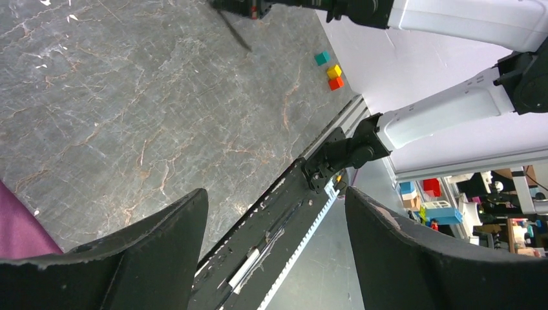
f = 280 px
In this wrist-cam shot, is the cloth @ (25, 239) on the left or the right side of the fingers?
Should be left.

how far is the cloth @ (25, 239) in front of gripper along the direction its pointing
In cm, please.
Approx. 1.8 centimetres.

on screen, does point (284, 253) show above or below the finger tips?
Point (284, 253) appears below the finger tips in the 2D image.

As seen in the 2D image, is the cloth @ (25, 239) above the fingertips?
No.

